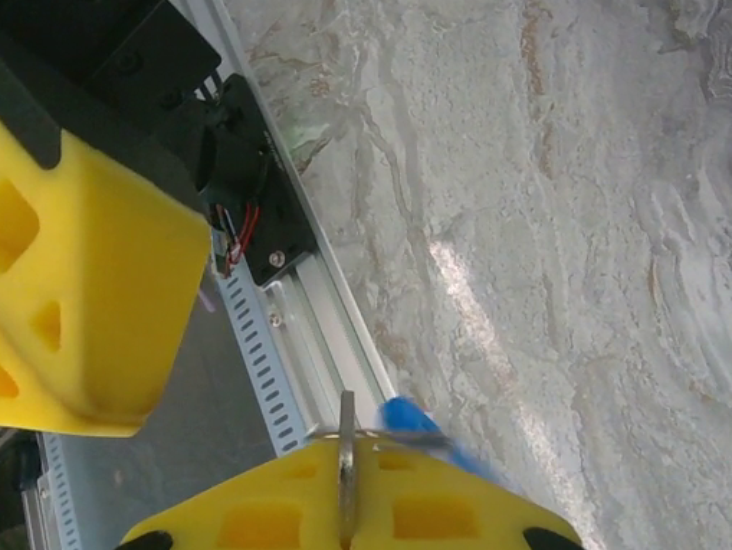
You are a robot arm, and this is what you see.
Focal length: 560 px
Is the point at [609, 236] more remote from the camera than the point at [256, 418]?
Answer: nope
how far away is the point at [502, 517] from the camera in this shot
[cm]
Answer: 6.7
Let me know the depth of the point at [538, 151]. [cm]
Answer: 35.3
